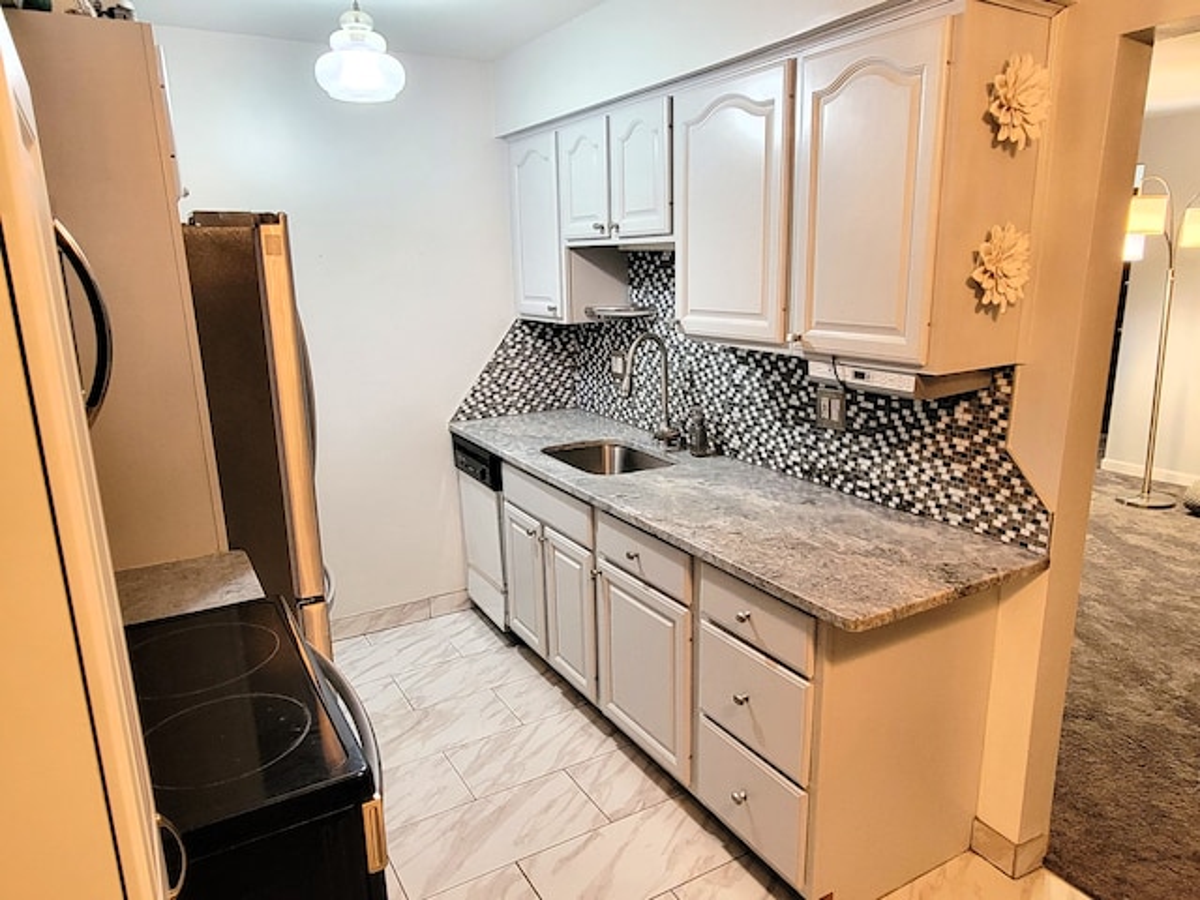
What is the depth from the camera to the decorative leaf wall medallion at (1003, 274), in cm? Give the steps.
Edge pixels: (1010, 222), (992, 312)
Actual size parallel to the image plane ≈ 21.1 cm
Size in pixels = sqrt((1010 - 992)^2 + (312 - 222)^2) = 92 px
Focal length ≈ 800 px
Distance = focal length * actual size / size in pixels = 800 * 21.1 / 92 = 183.5 cm
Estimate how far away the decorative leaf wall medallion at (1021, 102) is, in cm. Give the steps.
Edge pixels: (1023, 54), (1015, 151)
Actual size parallel to the image plane ≈ 21.6 cm
Size in pixels = sqrt((1023 - 1015)^2 + (151 - 54)^2) = 97 px
Distance = focal length * actual size / size in pixels = 800 * 21.6 / 97 = 178.1 cm
